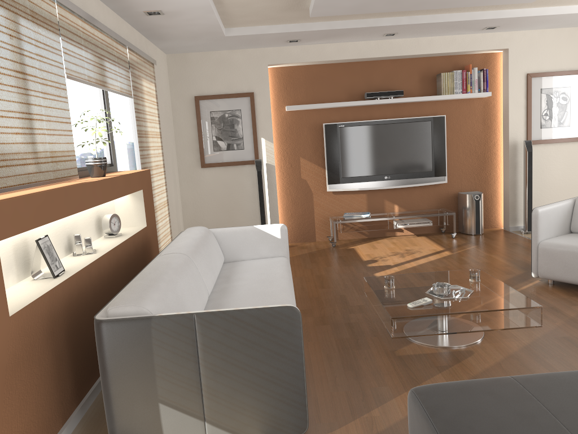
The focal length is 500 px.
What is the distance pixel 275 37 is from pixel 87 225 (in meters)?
3.11

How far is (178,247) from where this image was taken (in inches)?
133

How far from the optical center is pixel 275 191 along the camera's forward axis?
6.40 meters

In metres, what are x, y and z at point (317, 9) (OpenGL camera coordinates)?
(0.26, 1.86, -4.49)

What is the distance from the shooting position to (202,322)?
217cm

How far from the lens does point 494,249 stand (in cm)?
564

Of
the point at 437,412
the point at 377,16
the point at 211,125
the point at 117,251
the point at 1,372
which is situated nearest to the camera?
the point at 437,412

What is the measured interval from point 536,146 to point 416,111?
158 centimetres

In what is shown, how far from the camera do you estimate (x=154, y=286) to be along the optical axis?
8.15 ft

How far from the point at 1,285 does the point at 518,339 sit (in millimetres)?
2949

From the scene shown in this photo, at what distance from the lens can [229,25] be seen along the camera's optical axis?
522cm

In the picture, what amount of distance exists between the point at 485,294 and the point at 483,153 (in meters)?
3.91

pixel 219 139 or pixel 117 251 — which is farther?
pixel 219 139

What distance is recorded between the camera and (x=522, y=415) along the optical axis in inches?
69.8

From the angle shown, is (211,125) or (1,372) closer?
(1,372)

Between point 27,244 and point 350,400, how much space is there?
1.93m

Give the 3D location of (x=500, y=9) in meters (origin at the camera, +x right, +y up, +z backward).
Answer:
(2.27, 2.22, -5.36)

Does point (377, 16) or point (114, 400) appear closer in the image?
point (114, 400)

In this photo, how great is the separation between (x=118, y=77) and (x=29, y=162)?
1785 millimetres

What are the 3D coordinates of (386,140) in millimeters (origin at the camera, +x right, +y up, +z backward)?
(1264, 986, -6500)

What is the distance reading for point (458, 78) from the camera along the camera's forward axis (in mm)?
6343

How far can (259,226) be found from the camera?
432 cm

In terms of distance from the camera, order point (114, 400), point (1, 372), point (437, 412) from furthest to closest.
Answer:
point (114, 400) > point (1, 372) > point (437, 412)
